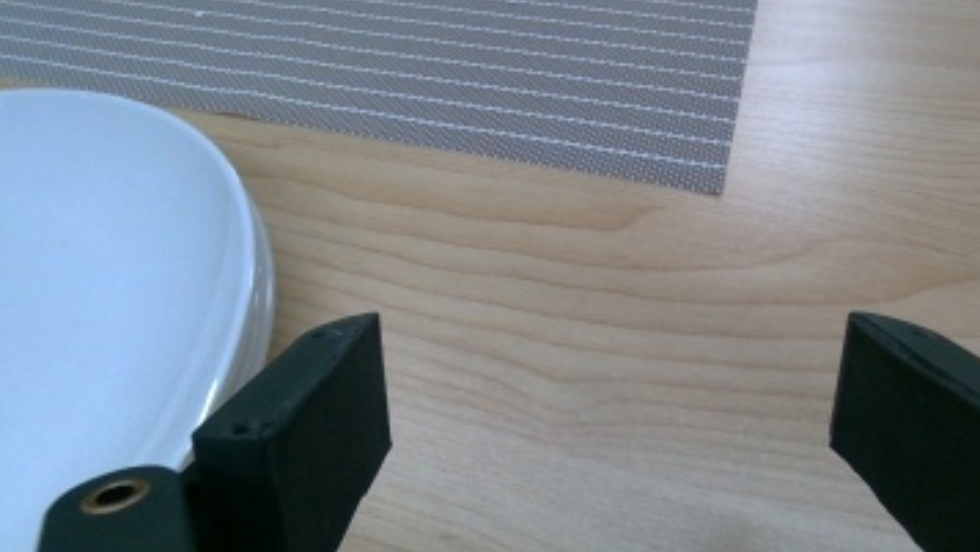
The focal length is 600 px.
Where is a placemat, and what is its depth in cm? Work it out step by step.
Location: (577, 75)
Opposite edges: (67, 87), (739, 87)
Size in the image = 739 - 67 = 672 px
Real size ≈ 26.9 cm
Depth = focal length * real size / size in the image = 600 * 26.9 / 672 = 24.0 cm
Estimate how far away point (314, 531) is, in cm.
7.1
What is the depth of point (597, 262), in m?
0.176
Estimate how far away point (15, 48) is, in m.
0.261
